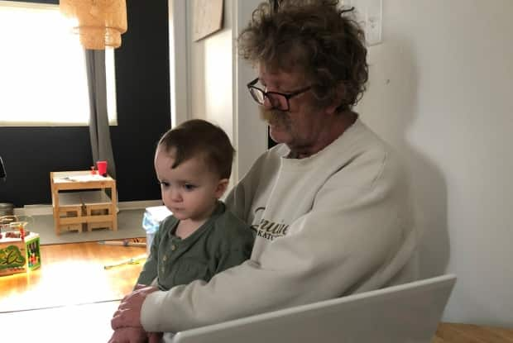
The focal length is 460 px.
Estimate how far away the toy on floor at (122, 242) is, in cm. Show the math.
Edge pixels: (97, 241), (147, 244)
True span ≈ 39.8 cm
Span in pixels = √((147 - 97)² + (244 - 241)²) = 50 px
Distance from the camera = focal length × true span / span in pixels = 460 × 39.8 / 50 = 366.2 cm
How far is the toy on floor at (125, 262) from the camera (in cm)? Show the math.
Edge pixels: (104, 269), (146, 257)
True span ≈ 31.7 cm
Span in pixels = √((146 - 104)² + (269 - 257)²) = 44 px
Distance from the camera = focal length × true span / span in pixels = 460 × 31.7 / 44 = 331.4 cm
